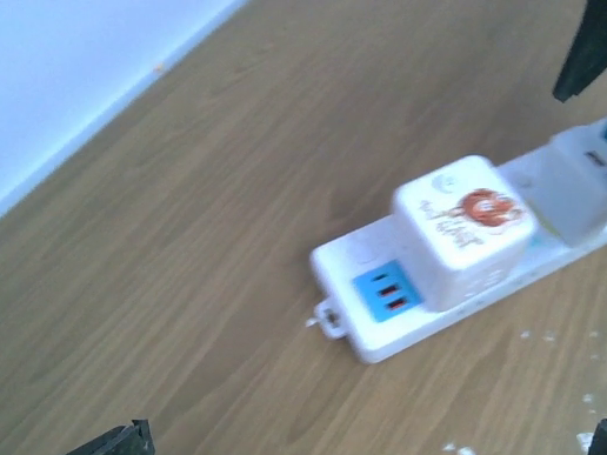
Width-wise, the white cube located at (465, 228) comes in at seven centimetres.
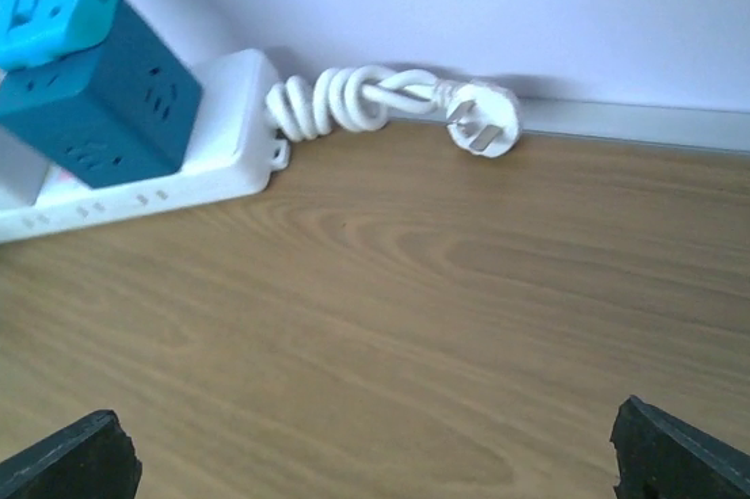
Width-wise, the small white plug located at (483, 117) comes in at three centimetres.
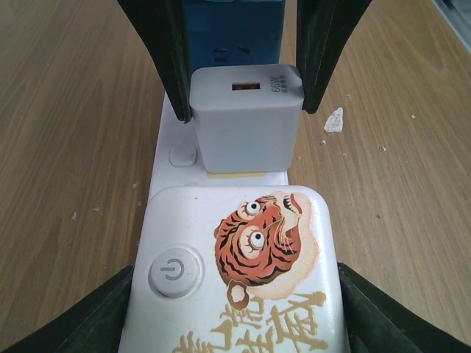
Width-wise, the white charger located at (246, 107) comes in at five centimetres.
